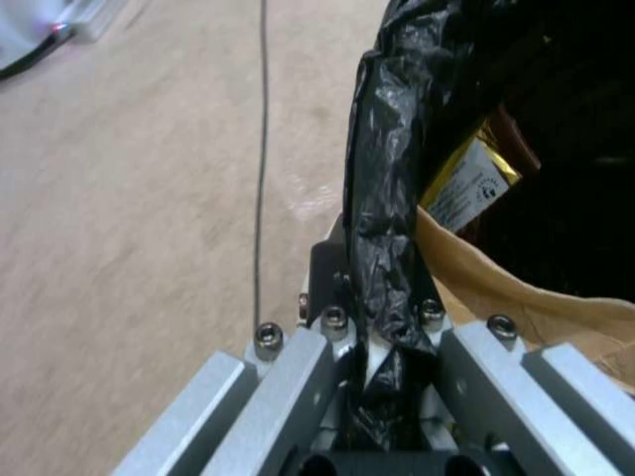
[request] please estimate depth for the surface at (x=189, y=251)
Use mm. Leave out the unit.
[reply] 570
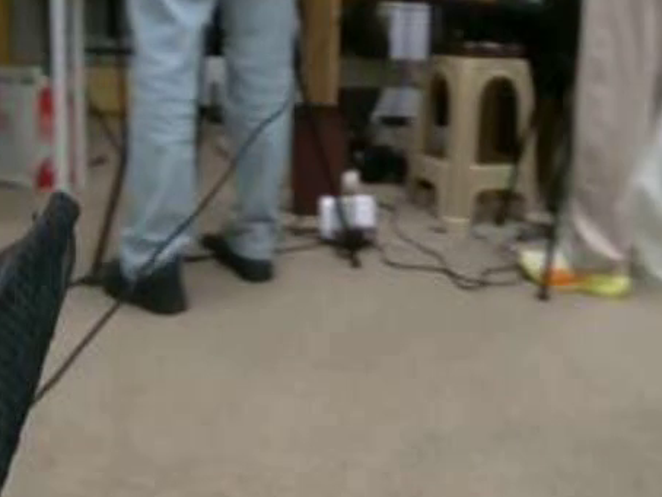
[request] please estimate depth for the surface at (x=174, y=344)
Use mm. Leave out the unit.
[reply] 1316
